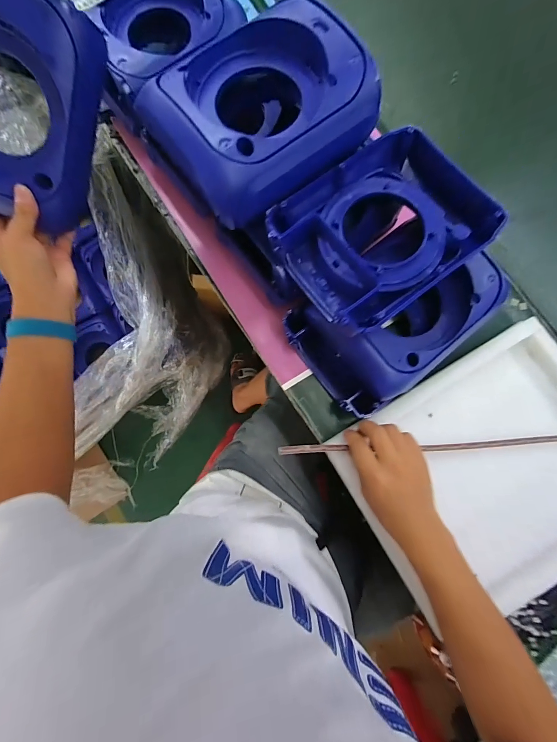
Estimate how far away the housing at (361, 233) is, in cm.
39.5
